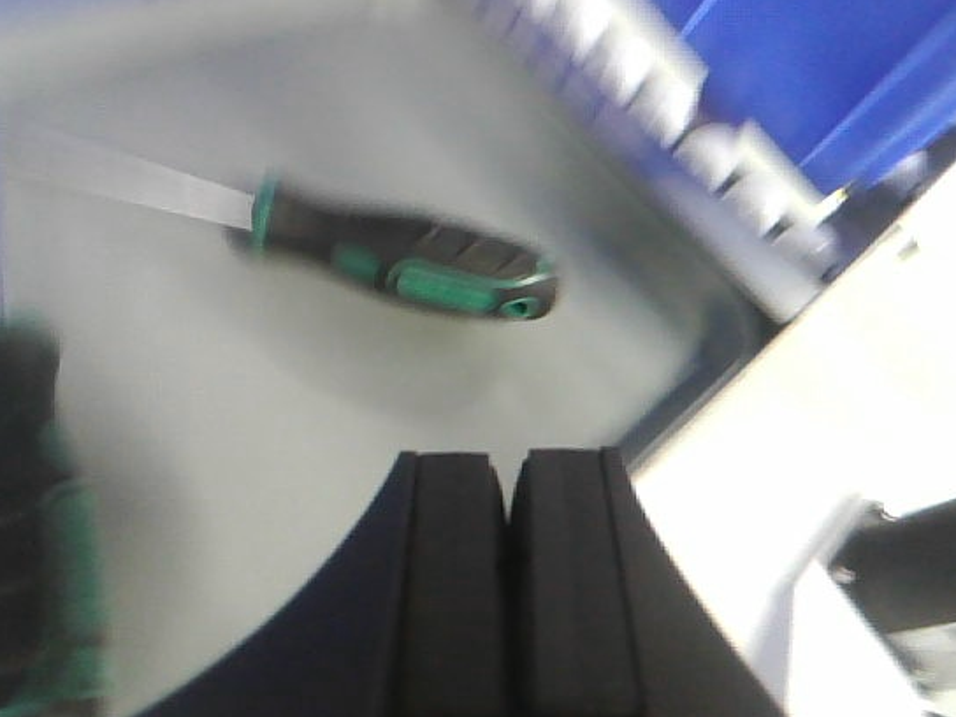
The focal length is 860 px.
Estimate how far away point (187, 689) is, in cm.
6.9
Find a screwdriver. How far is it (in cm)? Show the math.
Pixel: (447, 267)
Edge pixels: (9, 159), (555, 294)
Size in pixels = sqrt((555 - 9)^2 + (294 - 159)^2) = 562 px
Actual size: about 18.6 cm
Depth = focal length * actual size / size in pixels = 860 * 18.6 / 562 = 28.5 cm
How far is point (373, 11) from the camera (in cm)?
40.3
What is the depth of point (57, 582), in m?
0.213
